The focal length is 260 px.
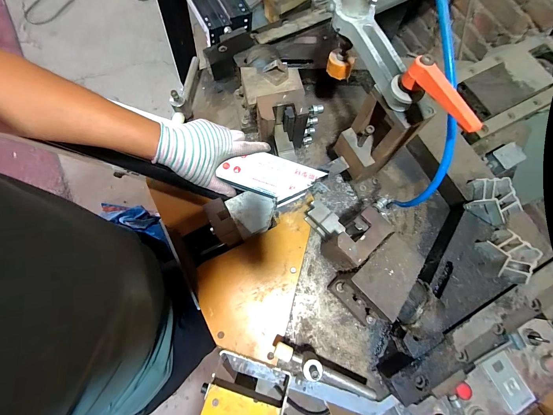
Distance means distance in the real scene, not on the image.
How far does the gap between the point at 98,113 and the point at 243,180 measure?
218 mm

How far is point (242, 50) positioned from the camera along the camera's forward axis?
0.551m

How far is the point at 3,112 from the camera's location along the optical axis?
0.290 m

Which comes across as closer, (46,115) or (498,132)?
(46,115)

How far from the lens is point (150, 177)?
51.5cm

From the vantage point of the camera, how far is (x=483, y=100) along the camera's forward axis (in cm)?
51.1

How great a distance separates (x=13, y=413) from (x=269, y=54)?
22.58 inches

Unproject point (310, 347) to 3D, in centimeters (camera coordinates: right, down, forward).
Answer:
(5.8, 24.0, 44.3)

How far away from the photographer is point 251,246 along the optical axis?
48.7cm

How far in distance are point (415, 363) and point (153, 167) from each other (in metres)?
0.574

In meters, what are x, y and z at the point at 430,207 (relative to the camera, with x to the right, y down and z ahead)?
(0.310, 0.000, 0.522)

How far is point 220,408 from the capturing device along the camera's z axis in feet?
1.352

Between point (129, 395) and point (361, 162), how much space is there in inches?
19.78

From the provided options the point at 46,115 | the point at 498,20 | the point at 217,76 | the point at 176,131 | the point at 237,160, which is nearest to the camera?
the point at 46,115

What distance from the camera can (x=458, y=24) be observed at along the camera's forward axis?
1080 millimetres

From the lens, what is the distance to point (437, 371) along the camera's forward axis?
397 mm

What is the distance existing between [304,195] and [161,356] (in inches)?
15.24

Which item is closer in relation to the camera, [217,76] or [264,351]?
[264,351]

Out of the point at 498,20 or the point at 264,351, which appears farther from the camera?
the point at 498,20

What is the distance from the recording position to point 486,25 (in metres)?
1.051

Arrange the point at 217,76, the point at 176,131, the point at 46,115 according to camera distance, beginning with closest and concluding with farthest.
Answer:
the point at 46,115, the point at 176,131, the point at 217,76

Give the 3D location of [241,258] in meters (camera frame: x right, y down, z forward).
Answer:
(-0.065, 0.095, 0.481)

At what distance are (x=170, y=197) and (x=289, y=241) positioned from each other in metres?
0.246
